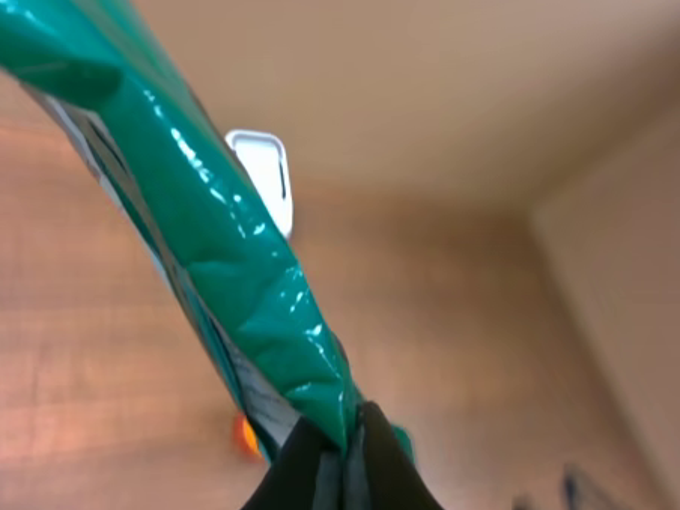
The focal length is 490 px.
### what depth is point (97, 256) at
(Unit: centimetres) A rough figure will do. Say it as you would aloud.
fifty-four centimetres

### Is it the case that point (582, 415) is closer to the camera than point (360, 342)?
no

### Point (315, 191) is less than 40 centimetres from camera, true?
no

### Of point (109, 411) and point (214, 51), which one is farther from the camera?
point (214, 51)

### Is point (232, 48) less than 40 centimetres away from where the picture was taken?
no

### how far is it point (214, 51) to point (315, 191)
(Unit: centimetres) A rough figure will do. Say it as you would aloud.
twenty-eight centimetres

